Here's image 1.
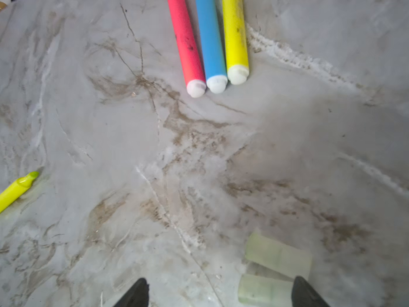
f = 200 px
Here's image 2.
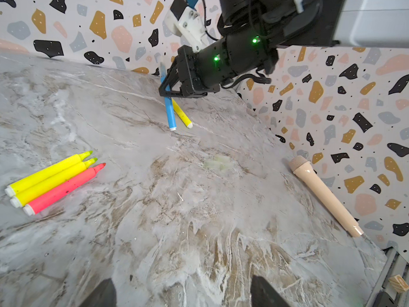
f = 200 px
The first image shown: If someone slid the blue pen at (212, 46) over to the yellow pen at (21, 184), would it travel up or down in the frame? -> down
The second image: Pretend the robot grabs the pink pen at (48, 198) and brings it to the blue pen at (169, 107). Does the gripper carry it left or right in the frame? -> right
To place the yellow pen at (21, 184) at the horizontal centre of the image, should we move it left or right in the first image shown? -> right
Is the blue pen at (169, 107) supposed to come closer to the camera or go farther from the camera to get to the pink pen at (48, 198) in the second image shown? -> closer
